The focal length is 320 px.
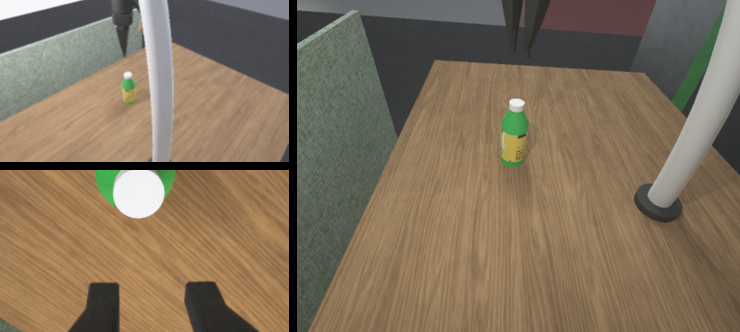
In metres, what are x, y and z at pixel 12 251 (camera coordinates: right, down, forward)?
(-0.156, 0.001, 0.364)

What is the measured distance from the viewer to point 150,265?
0.387 meters

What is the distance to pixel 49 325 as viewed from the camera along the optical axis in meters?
0.421

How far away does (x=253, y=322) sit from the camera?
0.442 meters

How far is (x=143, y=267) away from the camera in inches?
15.26

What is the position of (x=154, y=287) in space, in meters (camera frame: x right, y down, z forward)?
(0.013, 0.047, 0.403)

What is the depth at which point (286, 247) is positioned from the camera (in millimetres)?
389

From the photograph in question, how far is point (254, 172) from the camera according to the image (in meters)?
0.343

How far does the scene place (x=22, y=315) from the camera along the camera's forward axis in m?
0.409

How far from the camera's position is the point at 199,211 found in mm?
358

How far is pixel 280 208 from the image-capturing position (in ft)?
1.195
